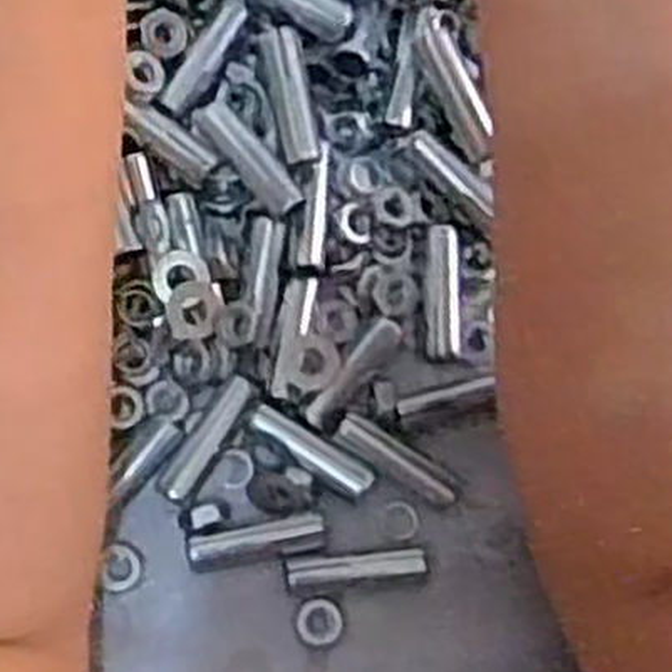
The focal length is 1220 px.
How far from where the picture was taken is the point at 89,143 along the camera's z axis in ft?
0.74

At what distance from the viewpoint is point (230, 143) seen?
34.7cm

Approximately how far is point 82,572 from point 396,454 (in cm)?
10.5

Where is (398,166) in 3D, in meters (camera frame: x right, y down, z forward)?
(0.018, -0.051, 0.373)

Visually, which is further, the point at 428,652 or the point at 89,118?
the point at 428,652

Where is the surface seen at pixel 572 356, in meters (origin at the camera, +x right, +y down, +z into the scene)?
(0.052, 0.005, 0.283)

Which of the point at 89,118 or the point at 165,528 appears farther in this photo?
the point at 165,528

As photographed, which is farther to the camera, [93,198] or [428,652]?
[428,652]

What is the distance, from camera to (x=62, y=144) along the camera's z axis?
0.22m

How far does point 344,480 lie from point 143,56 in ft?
0.44

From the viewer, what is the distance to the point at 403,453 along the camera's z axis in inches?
13.87

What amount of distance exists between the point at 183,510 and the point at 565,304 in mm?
123

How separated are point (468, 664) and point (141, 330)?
132 mm

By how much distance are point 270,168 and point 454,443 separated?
0.10m

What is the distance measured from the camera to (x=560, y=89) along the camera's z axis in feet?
0.84

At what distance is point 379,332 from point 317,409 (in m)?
0.03

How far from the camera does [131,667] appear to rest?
1.089 feet

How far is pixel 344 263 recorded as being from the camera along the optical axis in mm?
367

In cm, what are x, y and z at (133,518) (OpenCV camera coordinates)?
(-5.8, 5.2, 34.2)

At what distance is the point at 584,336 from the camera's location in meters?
0.28

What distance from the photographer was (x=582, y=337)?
27.9 centimetres
